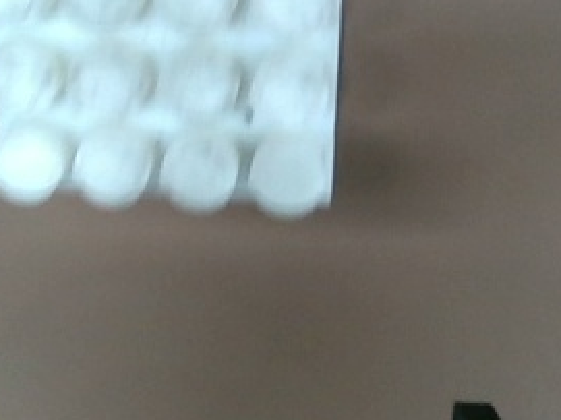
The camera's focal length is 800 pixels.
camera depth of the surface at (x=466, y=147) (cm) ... 29
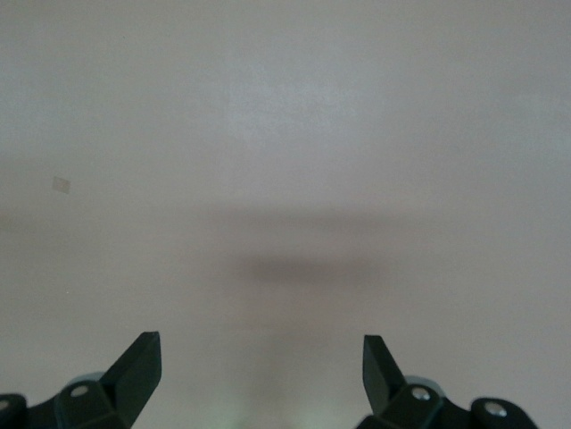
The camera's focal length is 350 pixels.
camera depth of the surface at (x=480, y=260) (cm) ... 58
